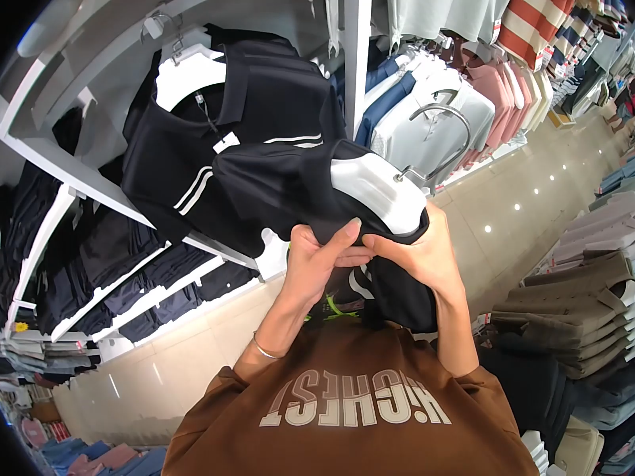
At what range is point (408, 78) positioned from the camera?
505 mm

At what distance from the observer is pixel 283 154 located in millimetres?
276

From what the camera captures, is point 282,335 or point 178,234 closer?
point 282,335

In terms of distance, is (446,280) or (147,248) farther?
(147,248)

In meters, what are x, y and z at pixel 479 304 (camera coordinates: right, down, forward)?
(1.055, 0.434, 1.289)

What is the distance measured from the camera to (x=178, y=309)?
127.0 cm

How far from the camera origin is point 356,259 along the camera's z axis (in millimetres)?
283

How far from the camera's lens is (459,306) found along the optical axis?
0.242 metres

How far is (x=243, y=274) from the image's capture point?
4.308ft

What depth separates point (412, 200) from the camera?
230 mm

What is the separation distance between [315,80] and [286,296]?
34.7cm

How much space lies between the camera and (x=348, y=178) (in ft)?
0.828

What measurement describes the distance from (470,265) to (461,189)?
55.1 centimetres

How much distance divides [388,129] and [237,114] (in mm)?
366

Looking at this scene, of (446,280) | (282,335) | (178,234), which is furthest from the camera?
(178,234)

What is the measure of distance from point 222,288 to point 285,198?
119.7cm

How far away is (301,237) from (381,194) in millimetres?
99

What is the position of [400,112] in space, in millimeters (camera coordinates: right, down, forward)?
(204, -318, 529)

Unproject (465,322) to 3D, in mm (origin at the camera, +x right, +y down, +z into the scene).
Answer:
(186, 107, 253)

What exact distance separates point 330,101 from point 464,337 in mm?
440

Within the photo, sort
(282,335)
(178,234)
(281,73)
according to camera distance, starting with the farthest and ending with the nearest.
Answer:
(178,234) → (281,73) → (282,335)

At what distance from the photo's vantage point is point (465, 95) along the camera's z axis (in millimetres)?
502

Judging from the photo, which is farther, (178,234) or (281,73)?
(178,234)
